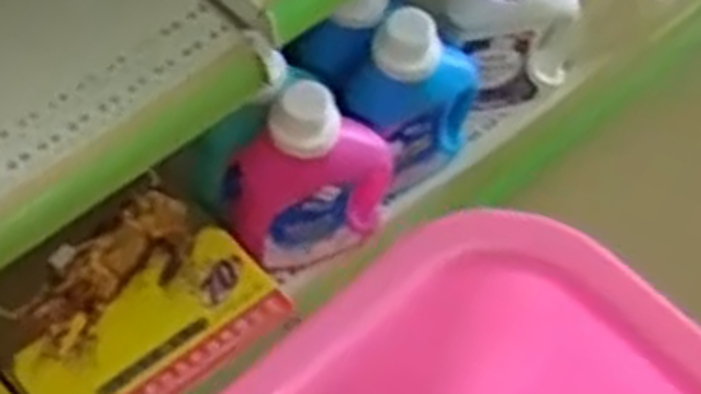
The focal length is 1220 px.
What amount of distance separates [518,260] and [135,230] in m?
0.677

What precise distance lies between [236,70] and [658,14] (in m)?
0.638

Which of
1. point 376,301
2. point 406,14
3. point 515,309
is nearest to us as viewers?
point 376,301

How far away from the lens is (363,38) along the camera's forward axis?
1.101 meters

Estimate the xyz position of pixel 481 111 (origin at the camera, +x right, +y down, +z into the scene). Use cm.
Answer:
(13.3, -8.7, 125.4)

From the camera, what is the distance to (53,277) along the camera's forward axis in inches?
42.97

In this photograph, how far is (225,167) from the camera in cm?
110.8

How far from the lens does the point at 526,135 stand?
1.294 meters

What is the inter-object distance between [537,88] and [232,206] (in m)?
0.358

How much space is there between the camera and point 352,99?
1.117 meters

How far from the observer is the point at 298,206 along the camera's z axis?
108.8 cm

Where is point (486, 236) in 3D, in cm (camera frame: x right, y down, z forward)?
(5.5, 1.6, 49.9)

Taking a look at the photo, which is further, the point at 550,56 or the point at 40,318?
the point at 550,56

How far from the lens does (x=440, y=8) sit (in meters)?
1.175

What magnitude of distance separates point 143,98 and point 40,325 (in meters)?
0.323

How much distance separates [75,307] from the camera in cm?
108.3

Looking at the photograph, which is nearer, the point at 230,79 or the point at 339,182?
the point at 230,79

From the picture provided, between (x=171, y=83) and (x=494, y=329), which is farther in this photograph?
(x=171, y=83)

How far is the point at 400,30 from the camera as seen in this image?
1043 mm

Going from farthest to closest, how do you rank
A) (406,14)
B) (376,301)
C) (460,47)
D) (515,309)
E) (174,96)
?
(460,47) → (406,14) → (174,96) → (515,309) → (376,301)

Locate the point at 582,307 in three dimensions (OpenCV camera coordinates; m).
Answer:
(0.096, 0.046, 0.506)

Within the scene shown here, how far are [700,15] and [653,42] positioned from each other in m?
0.100

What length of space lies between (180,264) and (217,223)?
52 mm
